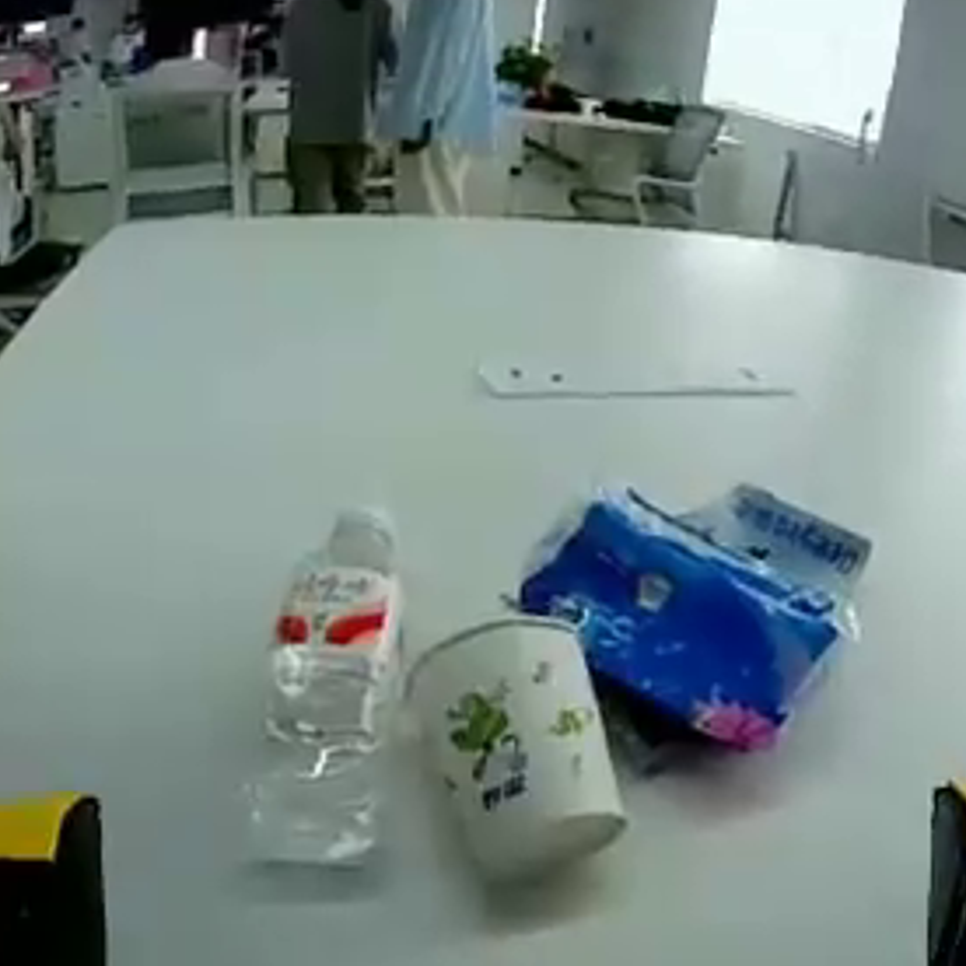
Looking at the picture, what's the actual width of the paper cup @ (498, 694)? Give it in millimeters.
60mm.
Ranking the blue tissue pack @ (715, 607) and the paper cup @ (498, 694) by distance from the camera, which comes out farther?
The blue tissue pack.
